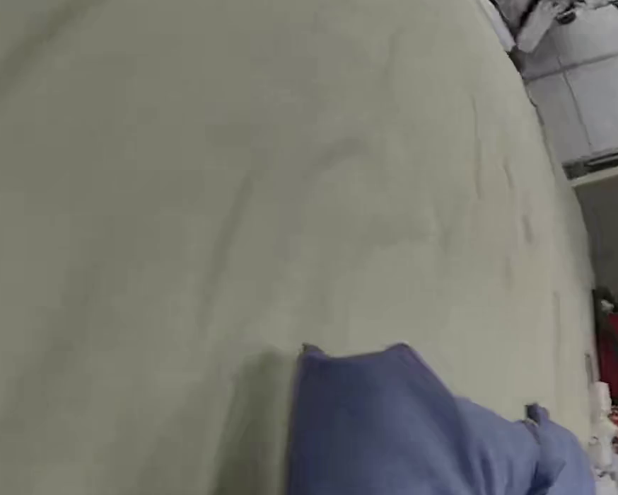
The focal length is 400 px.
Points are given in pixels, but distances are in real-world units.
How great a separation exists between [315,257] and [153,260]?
64 mm

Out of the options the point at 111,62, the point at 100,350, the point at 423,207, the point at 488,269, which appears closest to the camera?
the point at 100,350

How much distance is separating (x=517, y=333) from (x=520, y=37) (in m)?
2.530

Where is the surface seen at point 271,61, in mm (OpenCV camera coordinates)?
(-20, -83, 171)

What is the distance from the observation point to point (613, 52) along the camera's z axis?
2476 mm

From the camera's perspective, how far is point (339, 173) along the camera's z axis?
0.181 metres

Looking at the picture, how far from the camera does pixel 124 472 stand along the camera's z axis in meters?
0.081

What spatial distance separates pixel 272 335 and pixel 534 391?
0.995 feet

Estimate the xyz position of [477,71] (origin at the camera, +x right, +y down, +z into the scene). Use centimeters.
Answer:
(20.6, -24.7, 48.6)

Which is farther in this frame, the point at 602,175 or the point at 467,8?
the point at 602,175

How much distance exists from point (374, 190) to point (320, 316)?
0.261 feet

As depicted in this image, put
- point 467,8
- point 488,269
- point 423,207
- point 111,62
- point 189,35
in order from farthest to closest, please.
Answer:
point 467,8 > point 488,269 > point 423,207 > point 189,35 > point 111,62

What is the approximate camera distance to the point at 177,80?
0.132m

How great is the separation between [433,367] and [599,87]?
338.5cm

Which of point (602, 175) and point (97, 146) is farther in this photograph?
point (602, 175)

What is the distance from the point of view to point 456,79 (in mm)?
387

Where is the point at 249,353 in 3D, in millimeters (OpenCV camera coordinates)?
(-19, 31, 119)

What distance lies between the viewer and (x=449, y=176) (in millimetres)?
283

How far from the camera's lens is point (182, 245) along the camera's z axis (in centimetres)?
11.6

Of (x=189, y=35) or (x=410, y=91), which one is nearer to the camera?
(x=189, y=35)

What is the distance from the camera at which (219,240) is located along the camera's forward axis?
12.5 centimetres

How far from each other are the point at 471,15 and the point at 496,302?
60.2 centimetres

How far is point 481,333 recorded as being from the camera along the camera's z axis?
0.247m
